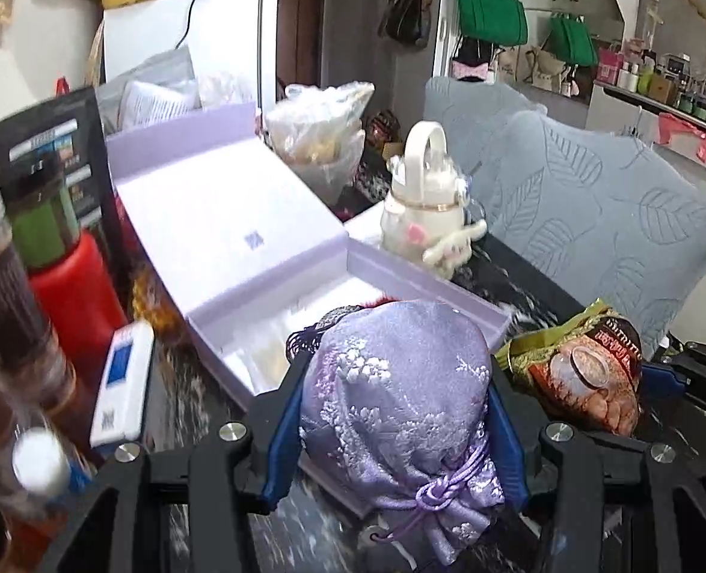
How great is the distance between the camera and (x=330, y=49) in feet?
10.52

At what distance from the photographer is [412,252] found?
396mm

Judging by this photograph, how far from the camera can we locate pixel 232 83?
2.229ft

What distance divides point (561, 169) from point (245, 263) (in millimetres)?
522

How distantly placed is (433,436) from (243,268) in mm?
319

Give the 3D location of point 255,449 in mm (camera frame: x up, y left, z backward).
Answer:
(-38, 23, -77)

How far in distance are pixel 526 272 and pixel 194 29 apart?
3.245 ft

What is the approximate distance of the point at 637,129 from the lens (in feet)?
3.75

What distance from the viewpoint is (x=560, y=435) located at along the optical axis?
0.233 feet

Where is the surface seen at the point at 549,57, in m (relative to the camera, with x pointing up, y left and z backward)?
(1.520, -1.274, -1.840)

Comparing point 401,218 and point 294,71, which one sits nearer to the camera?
point 401,218

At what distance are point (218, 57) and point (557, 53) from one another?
2.15 metres

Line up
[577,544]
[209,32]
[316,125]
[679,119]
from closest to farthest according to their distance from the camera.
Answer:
[577,544], [316,125], [209,32], [679,119]

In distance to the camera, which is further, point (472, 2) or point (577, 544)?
point (472, 2)

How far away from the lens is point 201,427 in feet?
0.97

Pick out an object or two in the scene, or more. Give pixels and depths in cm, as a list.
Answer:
- plush dog (450, 250): 38.4 cm
- red-lidded container (75, 303): 23.6 cm
- open lilac gift box (424, 279): 39.1 cm
- white card (123, 381): 23.4 cm
- lilac brocade drawstring pouch (400, 399): 8.7 cm
- cereal packet (580, 375): 11.1 cm

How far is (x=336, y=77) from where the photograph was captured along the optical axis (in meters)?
3.29

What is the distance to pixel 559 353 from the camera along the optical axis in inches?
4.59
